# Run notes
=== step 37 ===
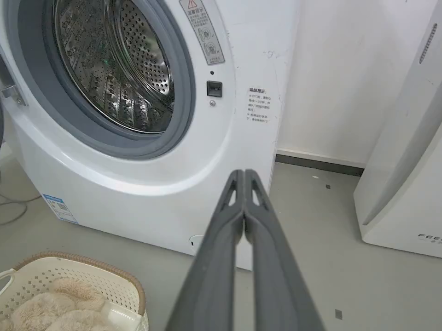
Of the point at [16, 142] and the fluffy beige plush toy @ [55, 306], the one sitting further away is the point at [16, 142].
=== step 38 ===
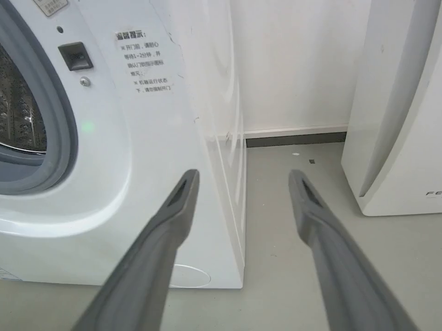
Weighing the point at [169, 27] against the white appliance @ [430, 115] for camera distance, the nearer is the point at [169, 27].
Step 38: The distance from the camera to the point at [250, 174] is 0.749 metres.
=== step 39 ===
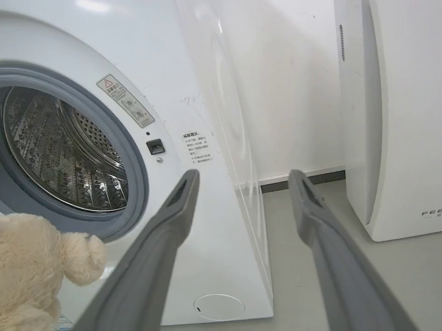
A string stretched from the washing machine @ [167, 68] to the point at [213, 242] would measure 0.290 metres.
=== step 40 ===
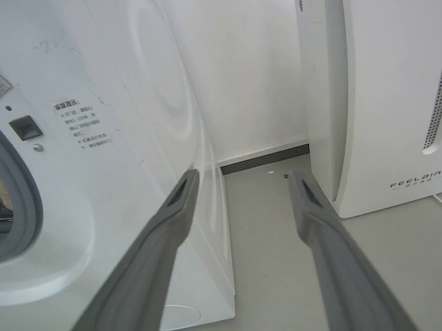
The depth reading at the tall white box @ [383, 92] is 0.357 metres.
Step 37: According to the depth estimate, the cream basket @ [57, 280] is 0.521 metres from the camera.
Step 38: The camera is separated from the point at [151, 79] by 0.187 metres.
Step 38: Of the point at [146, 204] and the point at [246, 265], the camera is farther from the point at [246, 265].
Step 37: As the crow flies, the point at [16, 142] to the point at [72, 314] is 0.387 metres.
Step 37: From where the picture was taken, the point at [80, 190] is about 0.568 metres away.
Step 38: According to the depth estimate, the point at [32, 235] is 0.389 metres from the camera.
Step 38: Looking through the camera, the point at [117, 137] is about 0.254 metres away.
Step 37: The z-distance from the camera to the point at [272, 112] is 0.301 metres.
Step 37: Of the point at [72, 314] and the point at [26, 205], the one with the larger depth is the point at [26, 205].
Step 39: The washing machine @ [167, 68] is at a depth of 0.274 metres.
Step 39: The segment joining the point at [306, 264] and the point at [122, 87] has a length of 0.625 metres.
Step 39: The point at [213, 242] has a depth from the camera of 0.404 metres.
